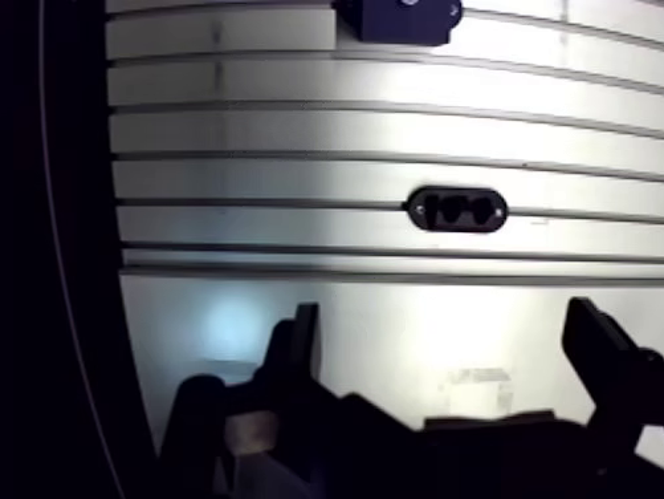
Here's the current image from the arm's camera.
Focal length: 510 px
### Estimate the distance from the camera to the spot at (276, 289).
53.9cm

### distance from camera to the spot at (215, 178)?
51.0cm

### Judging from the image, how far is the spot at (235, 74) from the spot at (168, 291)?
24.2cm

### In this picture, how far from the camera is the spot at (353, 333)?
55.6cm

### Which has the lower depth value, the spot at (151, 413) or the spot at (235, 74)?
the spot at (235, 74)

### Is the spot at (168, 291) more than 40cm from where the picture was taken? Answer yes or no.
yes

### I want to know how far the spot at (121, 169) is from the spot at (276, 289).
21.3cm

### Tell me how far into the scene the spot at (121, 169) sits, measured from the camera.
50.9cm

